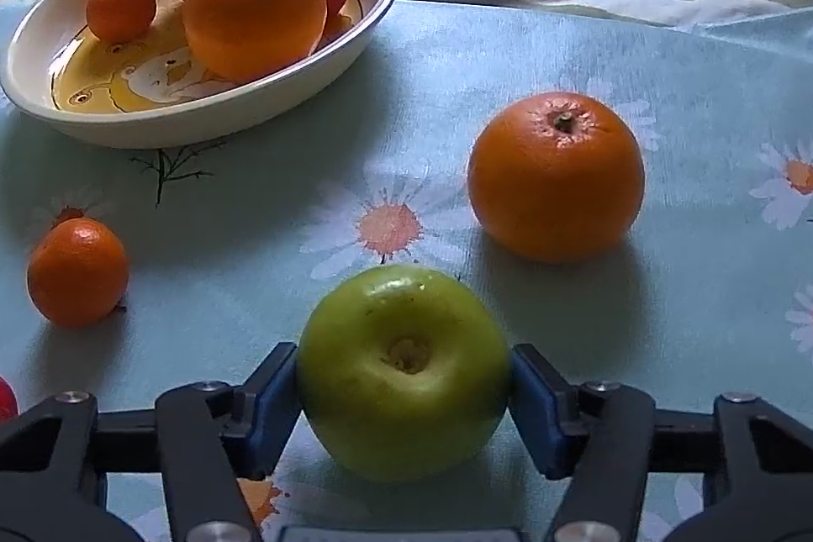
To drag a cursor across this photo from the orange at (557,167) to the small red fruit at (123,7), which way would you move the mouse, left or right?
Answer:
Left.
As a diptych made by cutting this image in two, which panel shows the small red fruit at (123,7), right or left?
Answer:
Left.
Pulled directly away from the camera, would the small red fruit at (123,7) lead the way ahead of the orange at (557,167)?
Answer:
Yes.
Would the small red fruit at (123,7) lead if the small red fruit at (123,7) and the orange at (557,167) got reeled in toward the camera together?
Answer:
No.
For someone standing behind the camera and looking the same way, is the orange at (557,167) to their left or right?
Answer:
Right.
